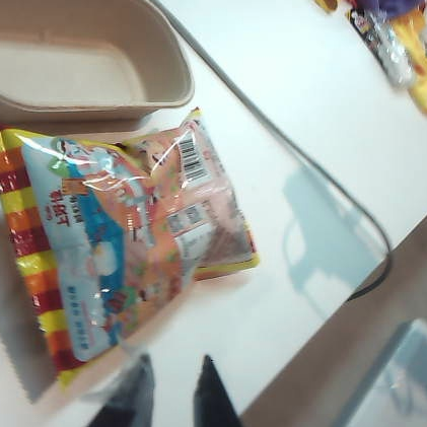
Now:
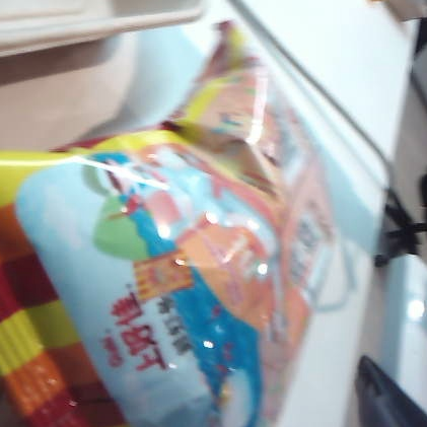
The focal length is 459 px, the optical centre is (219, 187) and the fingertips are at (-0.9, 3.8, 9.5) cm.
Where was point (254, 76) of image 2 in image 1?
[180, 130]
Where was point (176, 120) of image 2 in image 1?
[123, 142]
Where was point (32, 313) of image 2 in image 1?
[21, 191]
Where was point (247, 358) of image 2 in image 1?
[114, 239]
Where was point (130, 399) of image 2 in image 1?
[52, 236]
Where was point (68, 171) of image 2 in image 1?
[45, 140]
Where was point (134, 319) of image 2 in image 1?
[58, 201]
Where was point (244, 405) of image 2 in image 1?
[111, 262]
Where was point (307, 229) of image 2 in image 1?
[194, 211]
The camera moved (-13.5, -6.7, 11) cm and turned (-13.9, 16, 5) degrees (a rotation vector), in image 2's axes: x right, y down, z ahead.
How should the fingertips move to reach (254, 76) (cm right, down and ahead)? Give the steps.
Same point in image 1: (180, 130)
Lens distortion: small
Without the rotation = (180, 130) rotated by (13.9, -16, -5) degrees = (25, 12)
Parallax in x = 25 - 254 = -229 px
Pixels from centre = 25 - 219 = -194 px
Depth = (focal length * move right - pixels from centre * move ahead) / parallax = (459 * (-13.5) - (-194) * 11) / (-229) = (-6196.5 - (-2134)) / (-229) = -4062.5 / (-229) = 17.7 cm
Right of the camera = (x - centre x) * depth / focal length = (254 - 219) * 17.7 / 459 = 1.3 cm
Down from the camera = (y - centre y) * depth / focal length = (76 - 187) * 17.7 / 459 = -4.3 cm
From the fingertips = (right, down, depth) - fingertips = (1.3, -4.3, 17.7) - (-0.9, 3.8, 9.5) = (2.2, -8.1, 8.2) cm
Is that point where the fingertips would close? no
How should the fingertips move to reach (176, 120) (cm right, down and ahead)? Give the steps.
Same point in image 1: (123, 142)
Lens distortion: small
Without the rotation = (123, 142) rotated by (13.9, -16, -5) degrees = (-44, 28)
Parallax in x = -44 - 176 = -220 px
Pixels from centre = -44 - 219 = -263 px
Depth = (focal length * move right - pixels from centre * move ahead) / parallax = (459 * (-13.5) - (-263) * 11) / (-220) = (-6196.5 - (-2893)) / (-220) = -3303.5 / (-220) = 15.0 cm
Right of the camera = (x - centre x) * depth / focal length = (176 - 219) * 15.0 / 459 = -1.4 cm
Down from the camera = (y - centre y) * depth / focal length = (120 - 187) * 15.0 / 459 = -2.2 cm
From the fingertips = (right, down, depth) - fingertips = (-1.4, -2.2, 15.0) - (-0.9, 3.8, 9.5) = (-0.5, -6.0, 5.5) cm
Is that point where the fingertips would close? no
